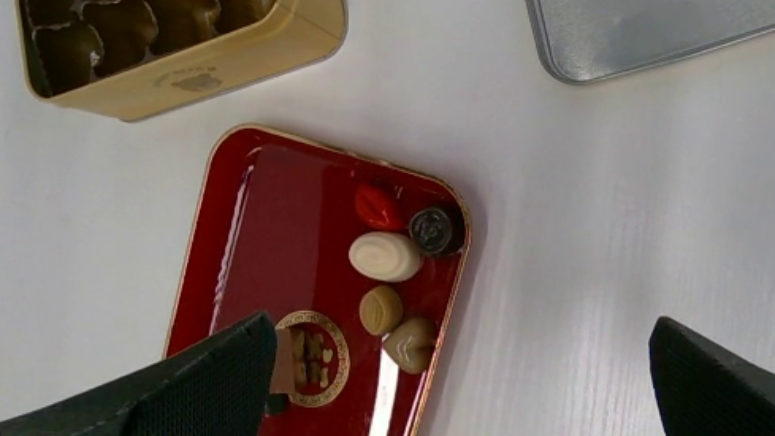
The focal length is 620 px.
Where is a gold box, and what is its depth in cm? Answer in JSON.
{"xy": [301, 29], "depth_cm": 31.4}
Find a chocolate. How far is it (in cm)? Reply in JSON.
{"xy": [435, 227], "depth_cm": 31.2}
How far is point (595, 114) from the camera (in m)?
0.300
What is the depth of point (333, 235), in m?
0.348
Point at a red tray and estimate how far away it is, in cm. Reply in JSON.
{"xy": [276, 224], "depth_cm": 36.1}
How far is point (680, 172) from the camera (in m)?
0.287
